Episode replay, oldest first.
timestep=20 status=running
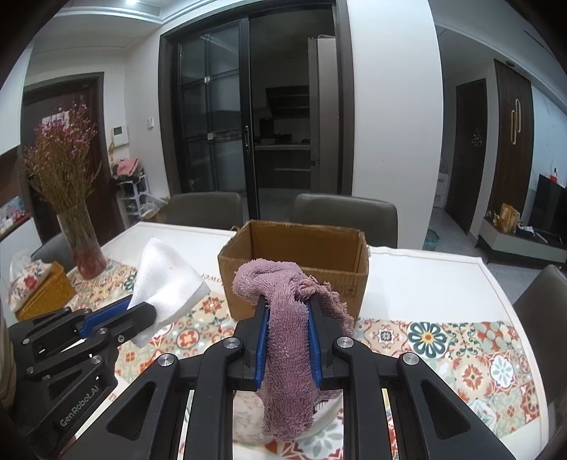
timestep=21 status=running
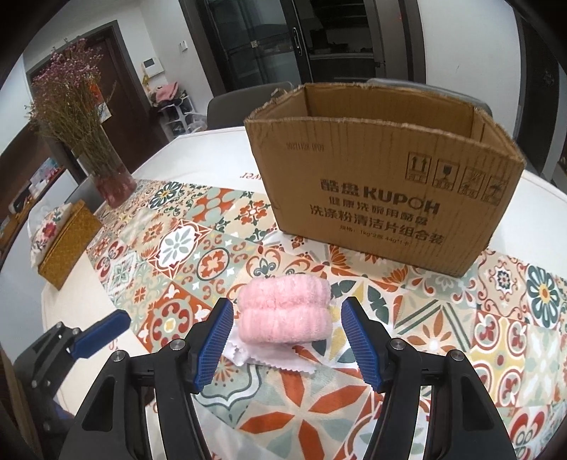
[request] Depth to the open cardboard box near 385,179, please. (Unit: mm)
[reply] It's about 147 millimetres away.
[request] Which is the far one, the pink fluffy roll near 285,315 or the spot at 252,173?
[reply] The spot at 252,173, it's more distant.
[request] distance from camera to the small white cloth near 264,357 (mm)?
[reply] Maybe 177 millimetres.
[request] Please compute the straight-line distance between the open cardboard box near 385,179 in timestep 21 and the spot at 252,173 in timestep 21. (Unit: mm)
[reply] roughly 298 millimetres
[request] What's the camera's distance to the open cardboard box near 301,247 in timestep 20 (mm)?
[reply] Approximately 447 millimetres.
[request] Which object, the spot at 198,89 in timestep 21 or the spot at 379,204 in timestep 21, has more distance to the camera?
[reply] It's the spot at 198,89 in timestep 21.
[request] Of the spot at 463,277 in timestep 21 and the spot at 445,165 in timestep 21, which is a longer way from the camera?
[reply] The spot at 463,277 in timestep 21 is further.
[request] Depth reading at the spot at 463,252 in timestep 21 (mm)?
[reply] Looks like 154 millimetres.
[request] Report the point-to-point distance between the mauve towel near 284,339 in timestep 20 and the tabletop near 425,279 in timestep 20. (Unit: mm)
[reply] Looks like 535 millimetres.
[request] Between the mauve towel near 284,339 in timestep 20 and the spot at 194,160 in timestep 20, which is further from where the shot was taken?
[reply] It's the spot at 194,160 in timestep 20.
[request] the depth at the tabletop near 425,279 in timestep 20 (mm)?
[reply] It's 481 millimetres away.
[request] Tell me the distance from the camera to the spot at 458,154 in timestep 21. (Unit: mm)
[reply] Estimated at 100 millimetres.
